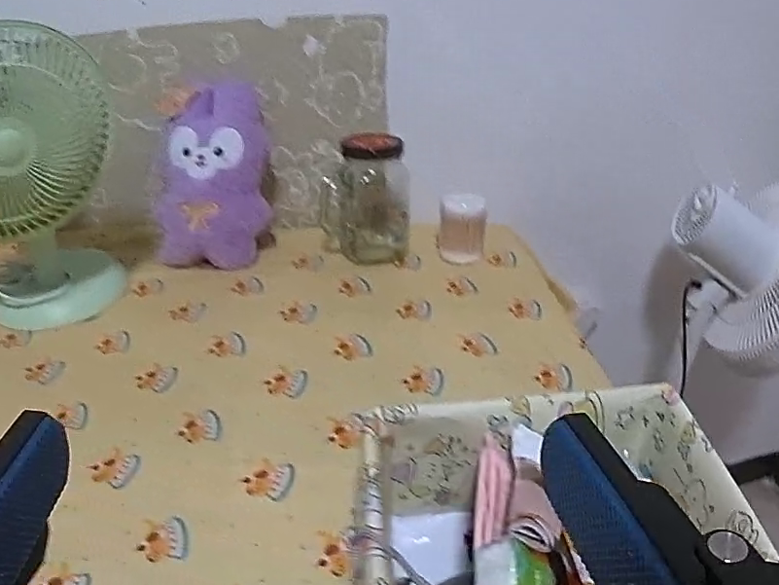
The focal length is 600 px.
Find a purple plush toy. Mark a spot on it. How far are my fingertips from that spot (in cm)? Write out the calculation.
Where the fingertips would meet: pixel (308, 416), depth ≈ 12.9 cm
Purple plush toy: pixel (209, 188), depth ≈ 68.7 cm
Forward = object depth - fingertip depth = 68.7 - 12.9 = 55.8 cm
Right of the fingertips ≈ -10.9 cm
Down from the fingertips ≈ -10.9 cm
Total distance = √(forward² + right² + down²) = √(55.8² + (-10.9)² + (-10.9)²) = 57.9 cm
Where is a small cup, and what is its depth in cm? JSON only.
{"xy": [462, 227], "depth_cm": 68.4}
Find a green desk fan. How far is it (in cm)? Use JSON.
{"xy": [1, 180], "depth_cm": 49.1}
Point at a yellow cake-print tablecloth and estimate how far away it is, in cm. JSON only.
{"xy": [230, 388], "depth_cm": 50.6}
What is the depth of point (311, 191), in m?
0.802
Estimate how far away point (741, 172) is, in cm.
77.2
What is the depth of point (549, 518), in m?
0.246
